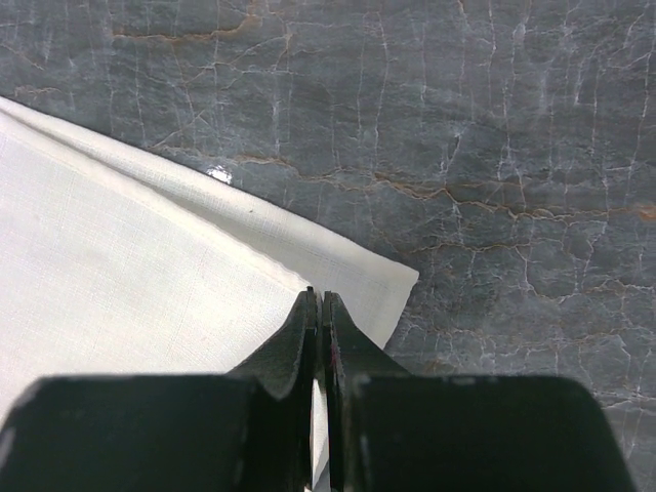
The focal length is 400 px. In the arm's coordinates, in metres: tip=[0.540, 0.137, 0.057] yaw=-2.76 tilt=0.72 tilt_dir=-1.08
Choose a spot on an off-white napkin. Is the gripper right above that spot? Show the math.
Off-white napkin: at (141, 265)
Where the gripper would land: (328, 279)
Offset right in the image: about -0.092 m
Offset up in the image: about 0.005 m
Image right, in the arm's axes = (cos(yaw), sin(yaw)) = (cos(-2.76), sin(-2.76)) = (-0.928, -0.372)
Image up, in the arm's axes = (-sin(yaw), cos(yaw)) = (0.372, -0.928)
Move = offset right * image right + offset up * image up = -0.092 * (-0.928, -0.372) + 0.005 * (0.372, -0.928) = (0.087, 0.030) m
Goal = tip + move = (0.540, 0.137) + (0.087, 0.030) = (0.627, 0.167) m
Distance to move = sqrt(0.087^2 + 0.030^2) = 0.092 m
Lined up (within 0.02 m)? 0.092 >= 0.02, so no
